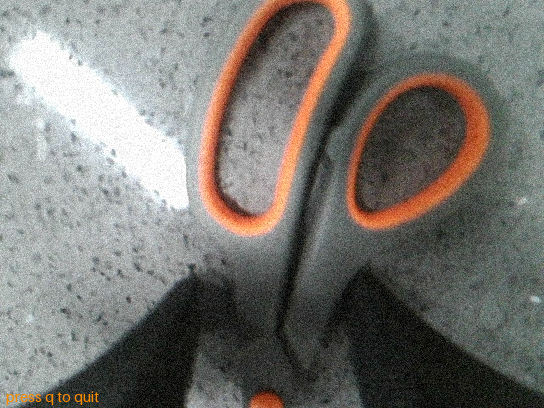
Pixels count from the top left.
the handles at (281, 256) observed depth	112 mm
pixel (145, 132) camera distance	115 mm
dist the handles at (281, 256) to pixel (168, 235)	34 mm
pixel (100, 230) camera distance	120 mm
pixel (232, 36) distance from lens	104 mm
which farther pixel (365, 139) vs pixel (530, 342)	pixel (530, 342)
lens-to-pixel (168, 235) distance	121 mm
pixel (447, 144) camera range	116 mm
